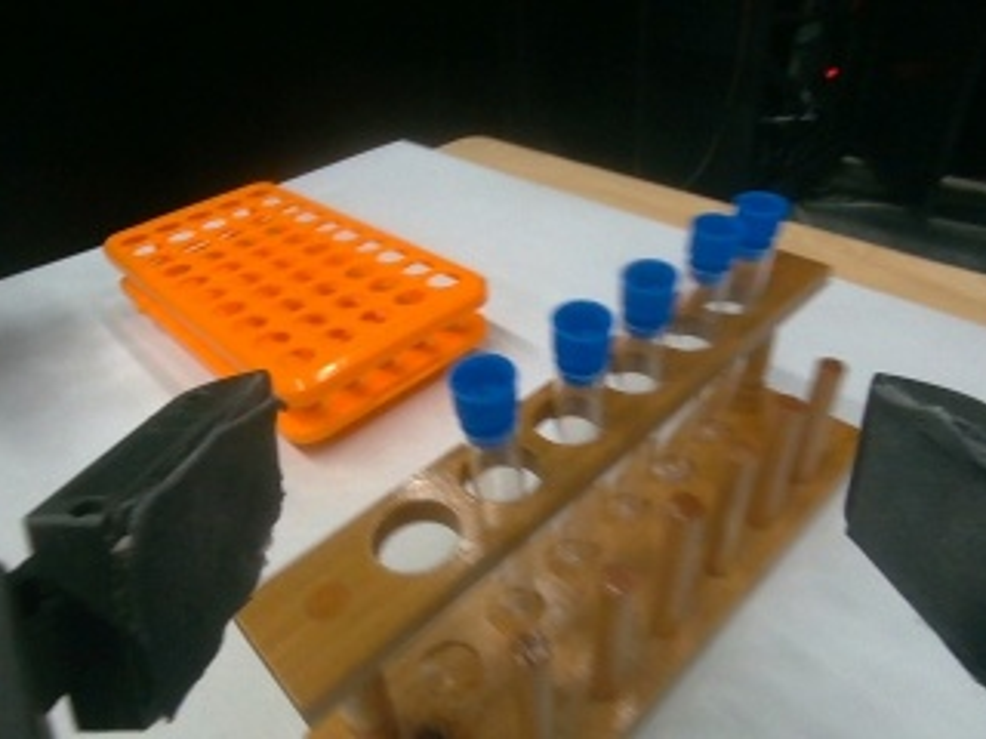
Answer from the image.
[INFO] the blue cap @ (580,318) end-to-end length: 22 mm.
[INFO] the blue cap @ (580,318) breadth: 13 mm.
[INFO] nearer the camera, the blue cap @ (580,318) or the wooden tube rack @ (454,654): The blue cap.
